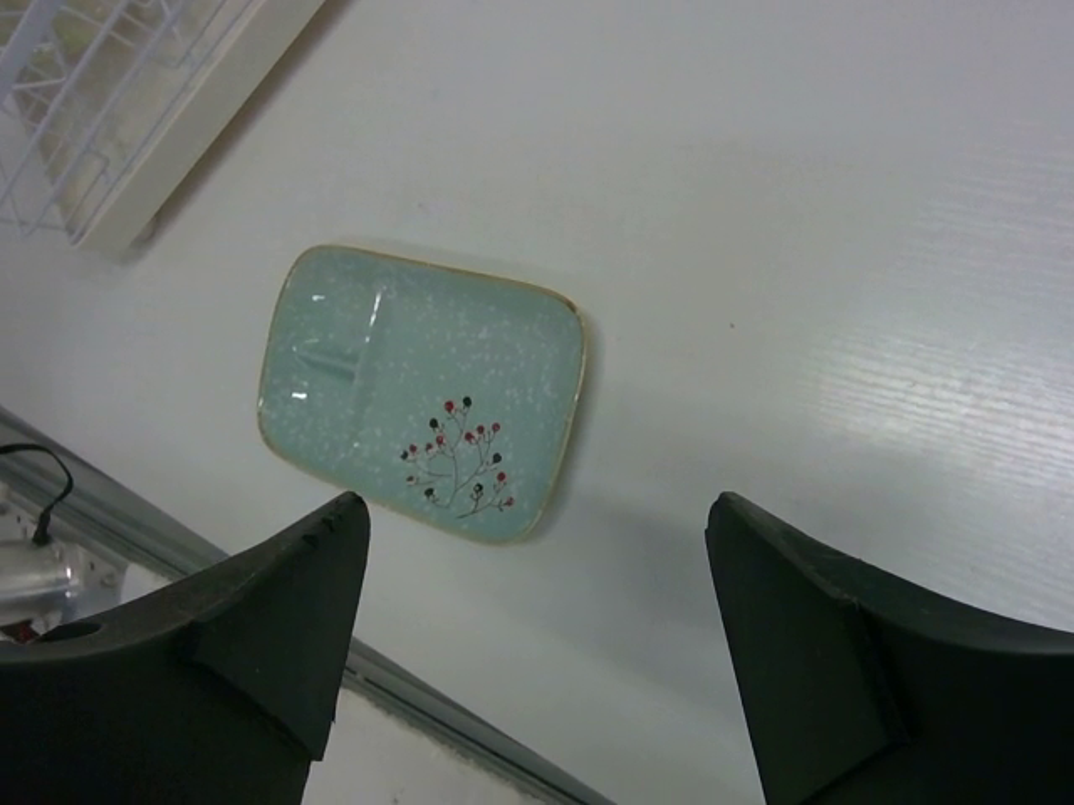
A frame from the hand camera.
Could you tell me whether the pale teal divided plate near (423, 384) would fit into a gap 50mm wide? No
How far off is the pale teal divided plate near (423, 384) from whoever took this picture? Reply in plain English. The depth of the pale teal divided plate near (423, 384) is 353mm.
